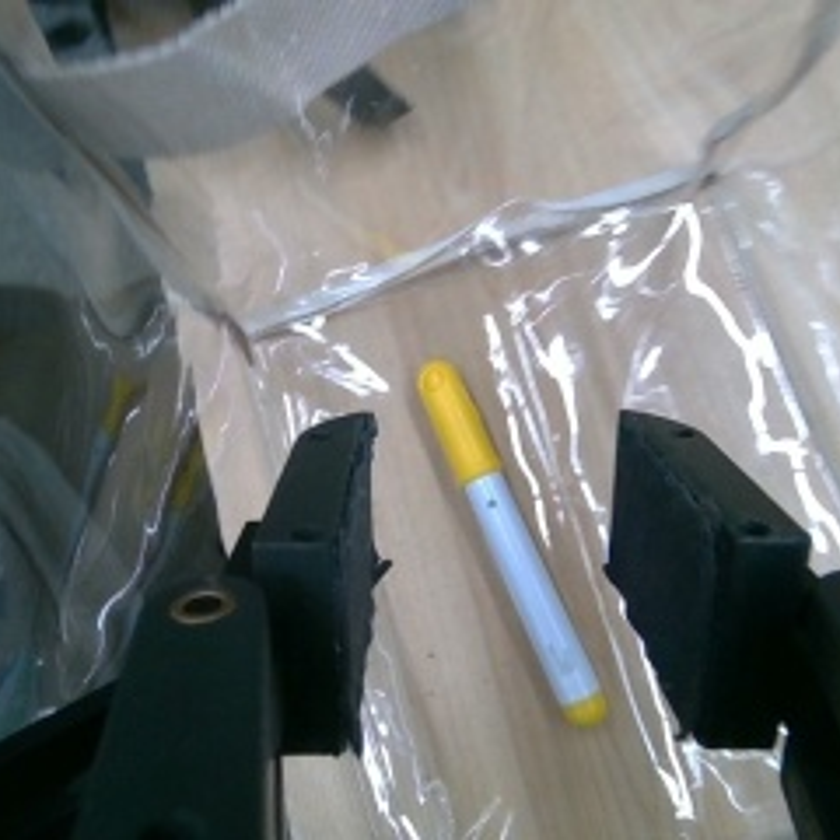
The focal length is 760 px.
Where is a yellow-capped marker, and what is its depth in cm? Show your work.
Pixel: (509, 547)
Edges: (430, 361), (589, 723)
Size in the image = √((589 − 430)² + (723 − 361)²) = 395 px
Physical size ≈ 13.7 cm
Depth = focal length × physical size ÷ size in the image = 760 × 13.7 ÷ 395 = 26.4 cm
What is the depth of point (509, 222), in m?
0.299
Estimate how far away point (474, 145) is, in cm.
31.3
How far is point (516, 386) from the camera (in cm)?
28.6
